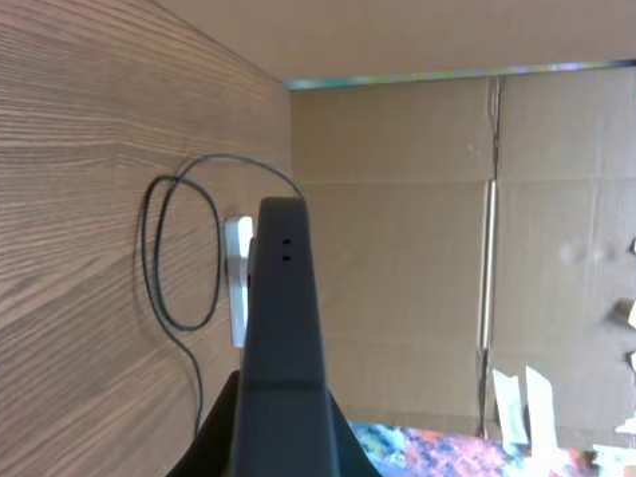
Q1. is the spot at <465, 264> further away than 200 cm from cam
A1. No

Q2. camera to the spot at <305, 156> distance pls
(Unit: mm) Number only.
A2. 1029

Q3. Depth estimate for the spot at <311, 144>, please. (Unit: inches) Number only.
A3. 40.2

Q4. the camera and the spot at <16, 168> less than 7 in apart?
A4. No

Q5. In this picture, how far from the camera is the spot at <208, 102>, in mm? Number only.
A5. 594

